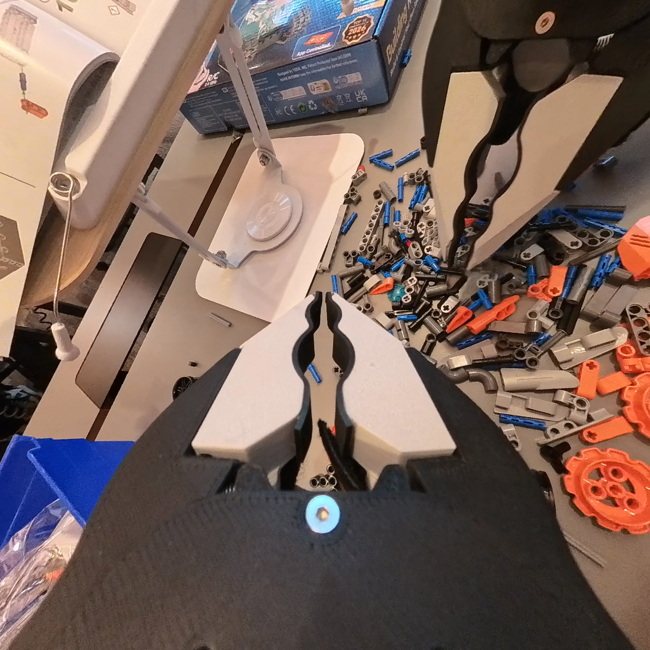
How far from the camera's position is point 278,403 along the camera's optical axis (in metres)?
0.07

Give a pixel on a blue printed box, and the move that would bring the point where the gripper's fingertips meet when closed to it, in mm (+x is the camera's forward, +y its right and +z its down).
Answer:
[299, 70], offset (139, -27, -256)

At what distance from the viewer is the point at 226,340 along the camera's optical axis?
0.994 ft

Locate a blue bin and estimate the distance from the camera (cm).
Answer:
(52,474), 20.5 cm

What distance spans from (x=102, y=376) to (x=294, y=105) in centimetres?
43.9

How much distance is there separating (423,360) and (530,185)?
114 millimetres

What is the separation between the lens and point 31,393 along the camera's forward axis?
1765 millimetres

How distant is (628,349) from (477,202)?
0.469ft

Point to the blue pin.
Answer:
[334, 284]

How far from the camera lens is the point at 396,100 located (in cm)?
29.1

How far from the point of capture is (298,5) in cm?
30.7

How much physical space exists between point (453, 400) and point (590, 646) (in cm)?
4.5

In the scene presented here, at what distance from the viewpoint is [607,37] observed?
0.10m

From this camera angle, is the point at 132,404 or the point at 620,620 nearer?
the point at 620,620

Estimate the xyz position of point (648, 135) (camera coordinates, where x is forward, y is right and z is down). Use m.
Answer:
(0.188, 0.222, -0.130)

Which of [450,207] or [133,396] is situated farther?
[133,396]

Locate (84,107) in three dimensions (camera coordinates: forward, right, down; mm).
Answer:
(136, -120, -108)

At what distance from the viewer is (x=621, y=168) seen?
0.621ft

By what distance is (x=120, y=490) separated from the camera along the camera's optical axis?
2.22 inches

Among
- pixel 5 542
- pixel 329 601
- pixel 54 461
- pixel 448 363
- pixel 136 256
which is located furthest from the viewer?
pixel 136 256
